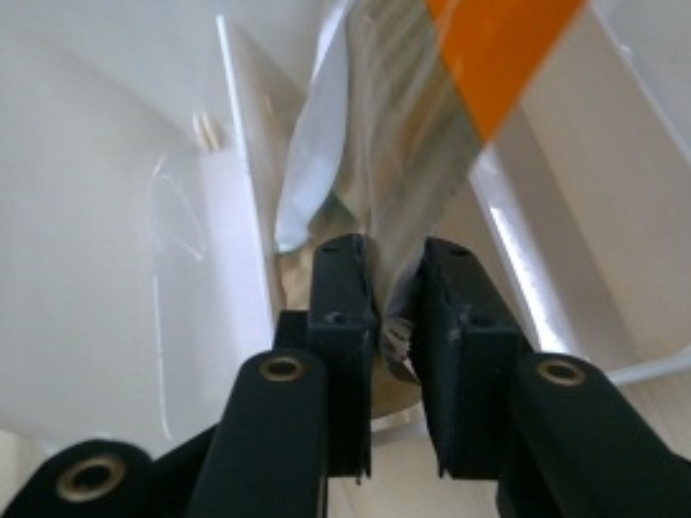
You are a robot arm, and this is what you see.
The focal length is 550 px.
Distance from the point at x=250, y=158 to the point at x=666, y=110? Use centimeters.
16.1

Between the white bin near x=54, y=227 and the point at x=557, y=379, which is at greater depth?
white bin near x=54, y=227

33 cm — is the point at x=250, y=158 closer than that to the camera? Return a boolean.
True

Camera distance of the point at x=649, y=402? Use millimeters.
172

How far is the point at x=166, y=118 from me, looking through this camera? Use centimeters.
21.0

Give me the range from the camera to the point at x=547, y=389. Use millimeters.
66

